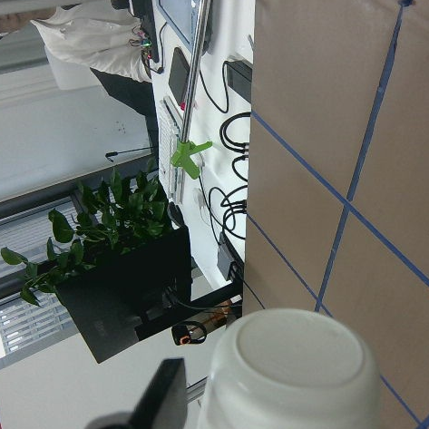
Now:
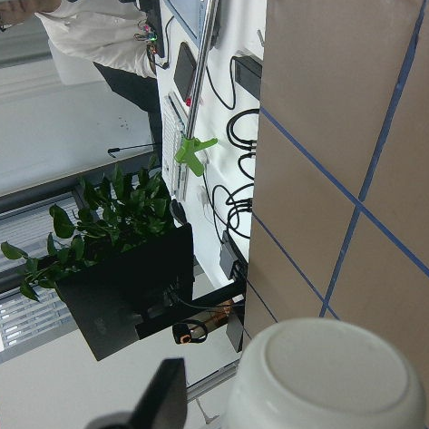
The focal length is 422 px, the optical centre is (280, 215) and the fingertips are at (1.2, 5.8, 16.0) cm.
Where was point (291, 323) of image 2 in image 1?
[263, 313]
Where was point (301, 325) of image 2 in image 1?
[272, 315]
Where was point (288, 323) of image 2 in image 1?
[260, 313]
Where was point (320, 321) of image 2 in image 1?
[291, 311]
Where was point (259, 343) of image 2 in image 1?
[231, 332]
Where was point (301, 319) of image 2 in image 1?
[272, 311]
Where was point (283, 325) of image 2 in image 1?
[255, 315]
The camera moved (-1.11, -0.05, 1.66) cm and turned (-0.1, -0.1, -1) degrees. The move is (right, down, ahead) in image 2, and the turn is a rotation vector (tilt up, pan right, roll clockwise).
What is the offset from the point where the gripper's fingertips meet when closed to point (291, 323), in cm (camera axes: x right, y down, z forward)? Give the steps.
Same point in image 1: (263, 313)
Lens distortion: small
With the camera's turn undone = (263, 313) rotated by (0.1, 0.1, 1) degrees = (262, 312)
Disparity in x = 262 - 291 = -29 px
Pixels from centre = 262 - 280 = -18 px
Depth = (focal length * move right - pixels from centre * move ahead) / disparity = (422 * (-1.11) - (-18) * 1.66) / (-29) = (-468.42 - (-29.88)) / (-29) = -438.54 / (-29) = 15.1 cm
Right of the camera = (x - centre x) * depth / focal length = (291 - 280) * 15.1 / 422 = 0.4 cm
Down from the camera = (y - centre y) * depth / focal length = (323 - 215) * 15.1 / 422 = 3.9 cm
Offset = (right, down, depth) - fingertips = (0.4, 3.9, 15.1) - (1.2, 5.8, 16.0) = (-0.8, -1.9, -0.9) cm
Between the fingers? no
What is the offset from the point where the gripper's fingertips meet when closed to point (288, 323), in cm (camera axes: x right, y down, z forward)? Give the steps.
Same point in image 1: (260, 313)
Lens distortion: small
With the camera's turn undone = (260, 313) rotated by (0.1, 0.1, 1) degrees = (259, 312)
Disparity in x = 259 - 288 = -29 px
Pixels from centre = 259 - 280 = -21 px
Depth = (focal length * move right - pixels from centre * move ahead) / disparity = (422 * (-1.11) - (-21) * 1.66) / (-29) = (-468.42 - (-34.86)) / (-29) = -433.56 / (-29) = 15.0 cm
Right of the camera = (x - centre x) * depth / focal length = (288 - 280) * 15.0 / 422 = 0.3 cm
Down from the camera = (y - centre y) * depth / focal length = (323 - 215) * 15.0 / 422 = 3.8 cm
Offset = (right, down, depth) - fingertips = (0.3, 3.8, 15.0) - (1.2, 5.8, 16.0) = (-0.9, -2.0, -1.0) cm
Between the fingers? no
